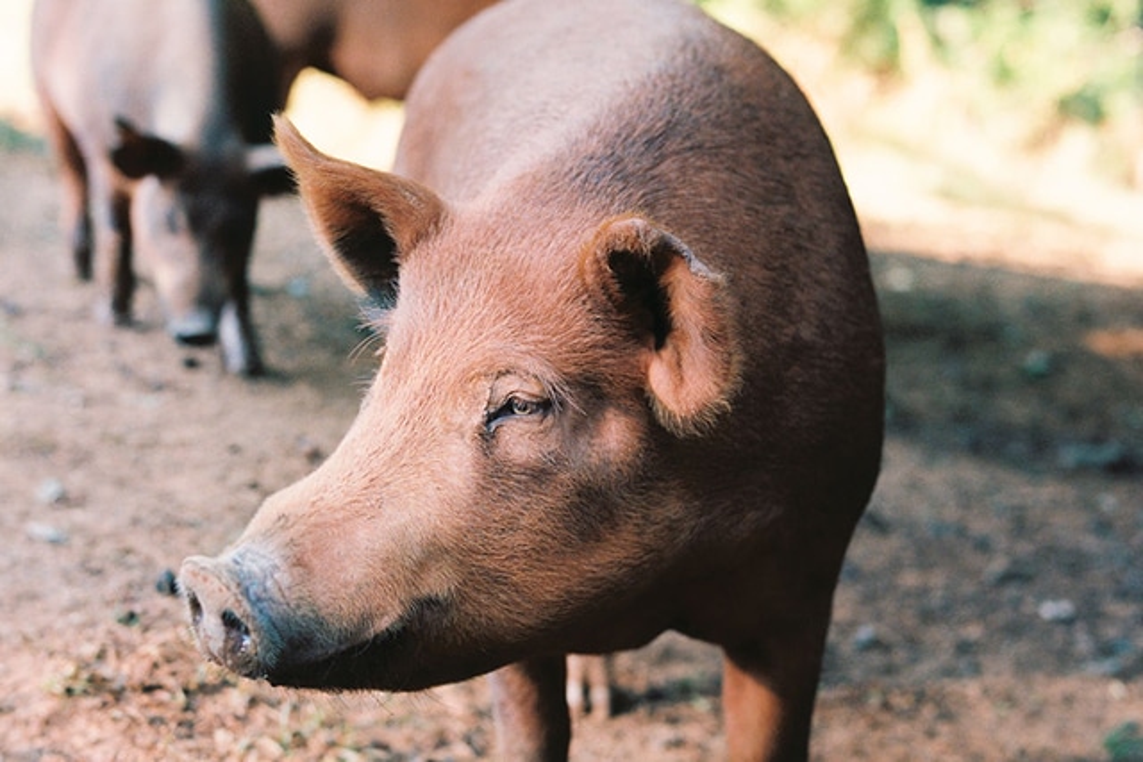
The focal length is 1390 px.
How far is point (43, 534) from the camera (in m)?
4.523
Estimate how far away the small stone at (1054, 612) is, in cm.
600.0
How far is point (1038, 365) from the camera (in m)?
8.727
